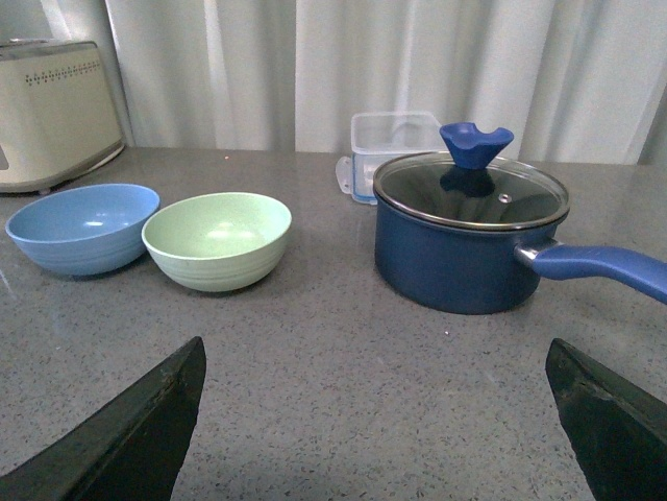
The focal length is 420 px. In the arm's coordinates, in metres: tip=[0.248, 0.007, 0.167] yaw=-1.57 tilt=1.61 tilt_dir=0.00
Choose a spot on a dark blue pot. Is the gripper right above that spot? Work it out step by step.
Dark blue pot: pixel (458, 251)
Spot straight below the gripper: below the image
Gap right in the image ~ 0.085 m
Gap up in the image ~ 0.208 m
Image right, in the arm's axes = (cos(yaw), sin(yaw)) = (cos(-1.57), sin(-1.57)) = (0.001, -1.000)
Image up, in the arm's axes = (-sin(yaw), cos(yaw)) = (1.000, 0.001)
Move = gap right * image right + gap up * image up = 0.085 * (0.001, -1.000) + 0.208 * (1.000, 0.001) = (0.208, -0.085) m
Goal = tip + move = (0.248, 0.007) + (0.208, -0.085) = (0.456, -0.078) m
Distance to move = sqrt(0.208**2 + (-0.085)**2) = 0.225 m
Lined up (within 0.02 m)? 0.225 >= 0.02, so no
